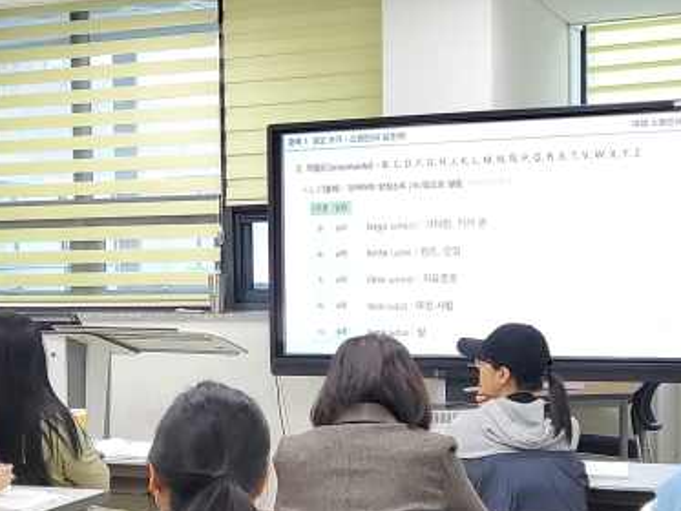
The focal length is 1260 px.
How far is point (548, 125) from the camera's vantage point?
17.2 feet

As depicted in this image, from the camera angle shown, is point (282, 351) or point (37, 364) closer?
point (37, 364)

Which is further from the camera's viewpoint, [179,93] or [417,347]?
[179,93]

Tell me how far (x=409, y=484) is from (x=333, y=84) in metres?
4.12

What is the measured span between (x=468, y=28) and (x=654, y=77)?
1980mm

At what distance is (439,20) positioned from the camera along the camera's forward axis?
619 centimetres

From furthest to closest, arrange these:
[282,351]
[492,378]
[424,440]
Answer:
[282,351]
[492,378]
[424,440]

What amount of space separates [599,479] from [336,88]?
3.24 meters

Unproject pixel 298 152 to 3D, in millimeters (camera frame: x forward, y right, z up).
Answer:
(5659, -190, 457)

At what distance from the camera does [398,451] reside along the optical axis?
2.65m

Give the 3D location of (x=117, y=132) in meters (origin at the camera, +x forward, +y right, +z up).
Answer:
(6.88, -1.22, 0.68)

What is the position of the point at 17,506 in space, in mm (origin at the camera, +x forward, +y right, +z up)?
(3359, -886, -689)

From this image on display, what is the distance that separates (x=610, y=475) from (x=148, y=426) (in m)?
3.19

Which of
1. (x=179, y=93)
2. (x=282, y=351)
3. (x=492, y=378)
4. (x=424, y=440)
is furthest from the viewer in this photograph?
(x=179, y=93)

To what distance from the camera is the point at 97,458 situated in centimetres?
386

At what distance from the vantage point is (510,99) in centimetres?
642

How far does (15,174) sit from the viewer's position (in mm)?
7061

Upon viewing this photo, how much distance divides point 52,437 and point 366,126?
2.32 metres

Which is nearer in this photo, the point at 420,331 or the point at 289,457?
the point at 289,457

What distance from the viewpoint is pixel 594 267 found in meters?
5.17

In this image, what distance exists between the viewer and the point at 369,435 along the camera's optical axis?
268 cm

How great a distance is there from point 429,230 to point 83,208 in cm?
237

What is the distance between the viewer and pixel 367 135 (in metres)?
5.54
